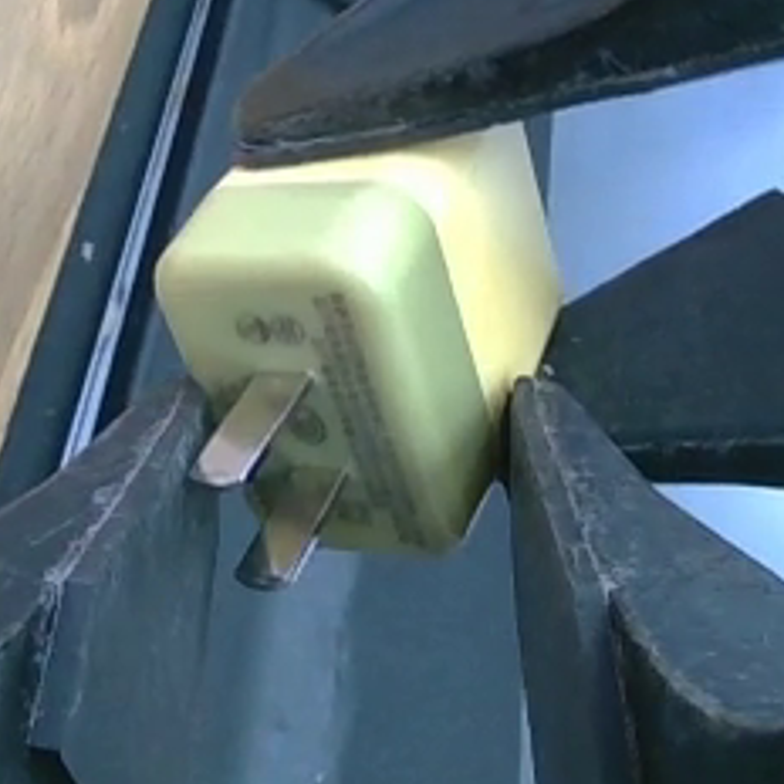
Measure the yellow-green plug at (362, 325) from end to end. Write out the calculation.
True size ≈ 4.1 cm
Edges: (337, 161), (397, 548)
Size in the image = √((397 − 337)² + (548 − 161)²) = 392 px
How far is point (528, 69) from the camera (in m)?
0.12
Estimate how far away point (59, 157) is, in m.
0.26
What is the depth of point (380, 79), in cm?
13.3
